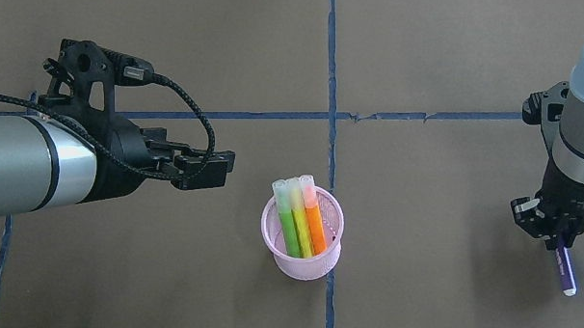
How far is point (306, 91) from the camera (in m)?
0.908
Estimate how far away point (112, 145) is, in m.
0.559
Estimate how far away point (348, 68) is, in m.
0.923
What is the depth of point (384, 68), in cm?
92.8
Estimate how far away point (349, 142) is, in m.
0.886
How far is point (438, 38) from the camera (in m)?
0.940
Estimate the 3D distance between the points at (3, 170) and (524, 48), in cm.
70.1
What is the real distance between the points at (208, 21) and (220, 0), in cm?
4.3
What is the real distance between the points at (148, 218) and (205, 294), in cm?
12.5
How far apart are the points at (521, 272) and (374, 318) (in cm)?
19.0
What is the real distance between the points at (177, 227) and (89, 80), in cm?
32.0
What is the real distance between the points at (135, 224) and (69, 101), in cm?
31.6
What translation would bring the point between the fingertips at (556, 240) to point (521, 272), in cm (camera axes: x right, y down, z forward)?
-4.4, 3.9, -0.5
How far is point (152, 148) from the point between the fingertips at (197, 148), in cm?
9.4
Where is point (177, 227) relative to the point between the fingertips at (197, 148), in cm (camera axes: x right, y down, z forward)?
-5.2, 9.0, 12.4
